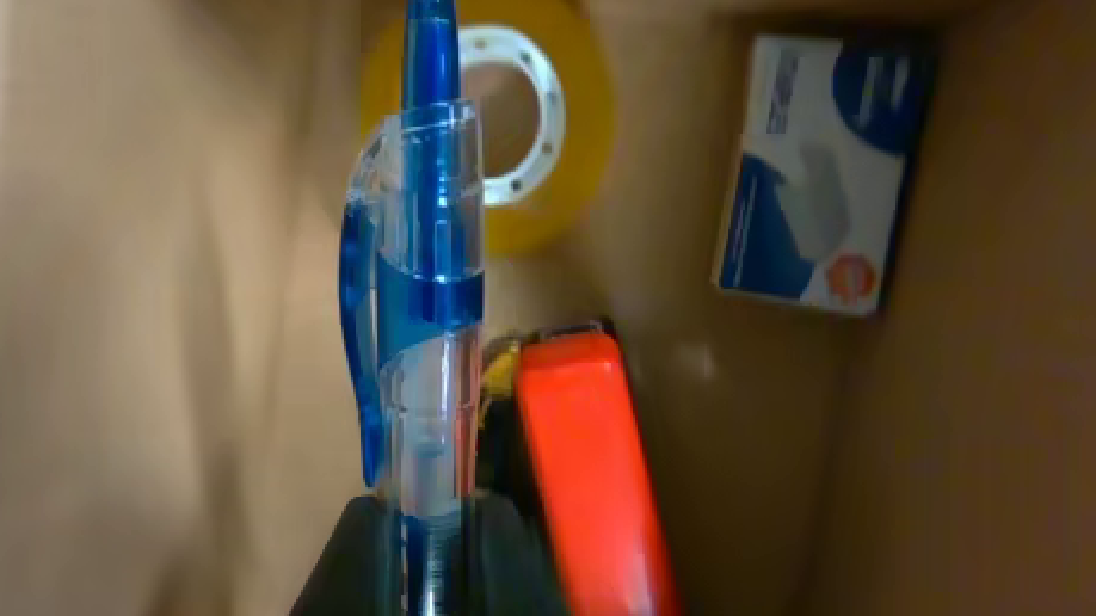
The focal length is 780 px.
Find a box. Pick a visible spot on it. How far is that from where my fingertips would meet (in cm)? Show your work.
Where the fingertips would meet: pixel (430, 534), depth ~ 9.5 cm
Box: pixel (836, 94), depth ~ 14.7 cm
Forward = object depth - fingertip depth = 14.7 - 9.5 = 5.2 cm
Right of the fingertips ~ 7.7 cm
Down from the fingertips ~ -6.5 cm
Total distance = sqrt(forward**2 + right**2 + down**2) = sqrt(5.2**2 + 7.7**2 + (-6.5)**2) = 11.3 cm
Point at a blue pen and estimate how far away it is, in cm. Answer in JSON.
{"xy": [414, 235], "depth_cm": 7.9}
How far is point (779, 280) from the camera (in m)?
0.15
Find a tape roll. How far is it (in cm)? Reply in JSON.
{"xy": [524, 29], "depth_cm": 15.9}
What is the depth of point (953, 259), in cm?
12.9
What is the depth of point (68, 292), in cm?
11.4
